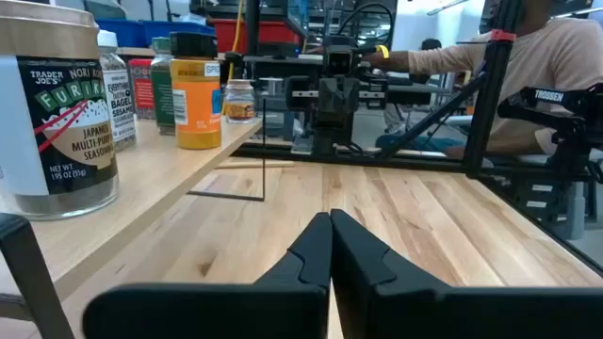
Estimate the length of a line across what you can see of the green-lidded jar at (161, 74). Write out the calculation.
Real size ≈ 10.8 cm
Opposite edges: (160, 37), (164, 134)
Size in the image = √((164 − 160)² + (134 − 37)²) = 97 px
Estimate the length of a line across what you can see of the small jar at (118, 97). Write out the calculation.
Real size ≈ 10.8 cm
Opposite edges: (108, 31), (127, 147)
Size in the image = √((127 − 108)² + (147 − 31)²) = 118 px
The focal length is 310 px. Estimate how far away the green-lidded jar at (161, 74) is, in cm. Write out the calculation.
Distance from the camera = focal length × real size / size in the image = 310 × 10.8 / 97 = 34.5 cm
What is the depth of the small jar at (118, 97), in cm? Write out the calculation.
Distance from the camera = focal length × real size / size in the image = 310 × 10.8 / 118 = 28.4 cm
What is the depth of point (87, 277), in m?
0.150
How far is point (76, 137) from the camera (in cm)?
17.2
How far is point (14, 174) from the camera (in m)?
0.167
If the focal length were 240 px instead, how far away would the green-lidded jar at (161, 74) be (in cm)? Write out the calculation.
Distance from the camera = focal length × real size / size in the image = 240 × 10.8 / 97 = 26.7 cm
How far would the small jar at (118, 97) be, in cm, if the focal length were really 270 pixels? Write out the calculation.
Distance from the camera = focal length × real size / size in the image = 270 × 10.8 / 118 = 24.7 cm
